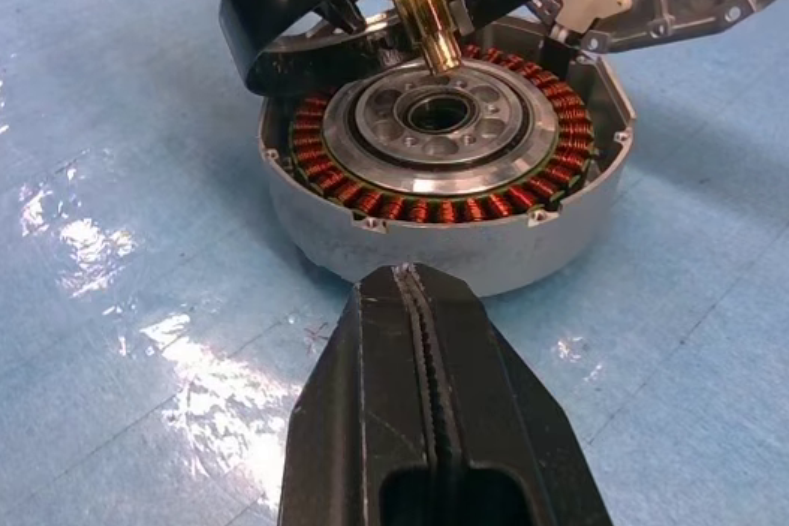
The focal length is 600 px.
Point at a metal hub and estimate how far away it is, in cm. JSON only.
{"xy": [463, 132], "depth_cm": 15.2}
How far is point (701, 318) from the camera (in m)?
0.140
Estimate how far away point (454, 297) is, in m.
0.084
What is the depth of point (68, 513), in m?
0.124
